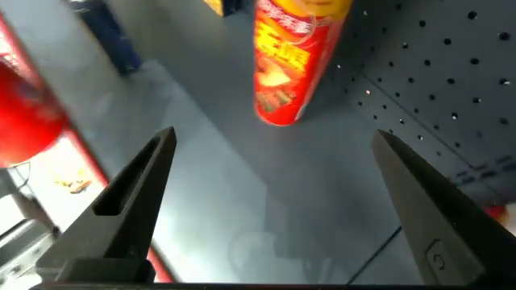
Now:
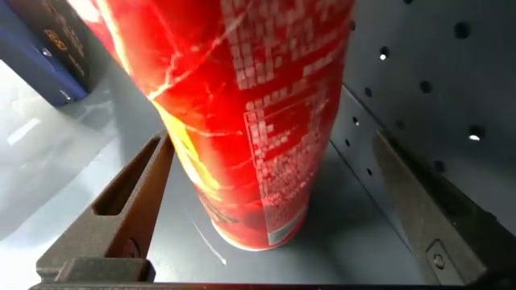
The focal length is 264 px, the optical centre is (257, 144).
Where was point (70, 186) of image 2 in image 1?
[164, 122]
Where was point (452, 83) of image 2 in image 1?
[364, 30]
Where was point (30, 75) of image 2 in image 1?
[111, 56]
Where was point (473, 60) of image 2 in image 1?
[369, 22]
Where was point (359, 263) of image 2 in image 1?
[334, 123]
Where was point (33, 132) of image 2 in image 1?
[115, 97]
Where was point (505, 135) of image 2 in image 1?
[380, 46]
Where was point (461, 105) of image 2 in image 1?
[367, 38]
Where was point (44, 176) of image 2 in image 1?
[143, 121]
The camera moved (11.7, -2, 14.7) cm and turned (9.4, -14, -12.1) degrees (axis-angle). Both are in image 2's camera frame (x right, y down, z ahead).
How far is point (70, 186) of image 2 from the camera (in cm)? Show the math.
Match in image 1: (164, 122)
Lens distortion: small
Without the rotation = (164, 122) rotated by (-9.4, 14, 12.1) degrees = (234, 154)
Disparity in x = 234 − 70 = 164 px
Pixels from centre = 234 − 257 = -23 px
Depth = (focal length × move right − pixels from centre × move ahead) / disparity = (264 × 11.7 − (-23) × 14.7) / 164 = (3088.8 − (-338.1)) / 164 = 3426.9 / 164 = 20.9 cm
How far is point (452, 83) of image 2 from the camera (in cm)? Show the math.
Match in image 1: (364, 30)
Lens distortion: small
Without the rotation = (364, 30) rotated by (-9.4, 14, 12.1) degrees = (461, 99)
Disparity in y = 99 − 83 = 16 px
Pixels from centre = 99 − 144 = -45 px
Depth = (focal length × move down − pixels from centre × move ahead) / disparity = (264 × (-2) − (-45) × 14.7) / 16 = (-528 − (-661.5)) / 16 = 133.5 / 16 = 8.3 cm
